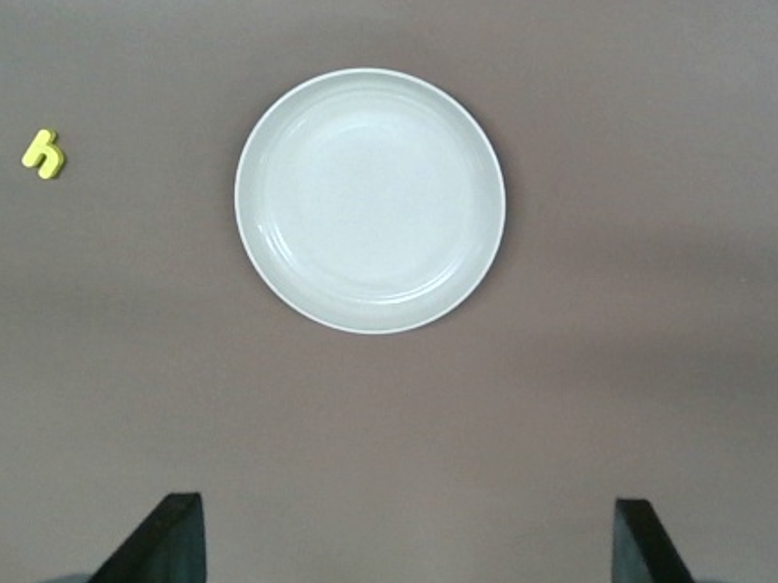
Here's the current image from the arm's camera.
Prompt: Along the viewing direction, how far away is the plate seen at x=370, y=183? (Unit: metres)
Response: 0.530 m

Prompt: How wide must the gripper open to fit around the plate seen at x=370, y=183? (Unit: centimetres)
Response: 19.9 cm

